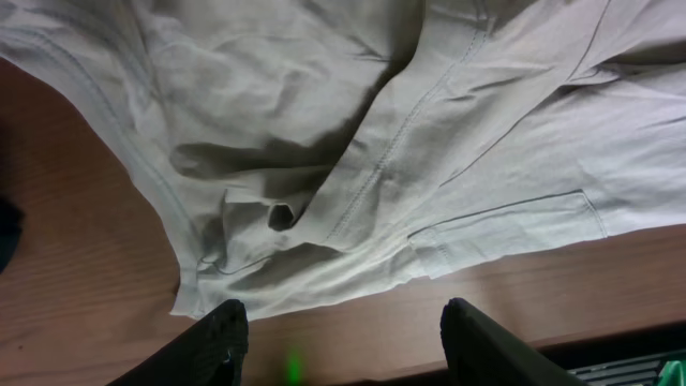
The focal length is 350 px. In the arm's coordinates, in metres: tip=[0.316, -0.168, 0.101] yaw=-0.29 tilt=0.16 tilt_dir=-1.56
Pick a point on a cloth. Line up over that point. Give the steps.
Cloth: at (366, 145)
Where the gripper would land: (334, 140)
Gap right in the picture ≈ 0.016 m
Gap up in the picture ≈ 0.002 m
Picture right, in the arm's axes = (cos(yaw), sin(yaw)) = (cos(-0.29), sin(-0.29)) = (0.958, -0.286)
Picture up, in the arm's axes = (-sin(yaw), cos(yaw)) = (0.286, 0.958)
Move = gap right × picture right + gap up × picture up = 0.016 × (0.958, -0.286) + 0.002 × (0.286, 0.958) = (0.016, -0.003) m
New position = tip + move = (0.316, -0.168) + (0.016, -0.003) = (0.332, -0.171) m
Distance to move = √(0.016² + (-0.003)²) = 0.016 m
Lined up to begin with (within 0.02 m)? 0.016 < 0.02, so yes
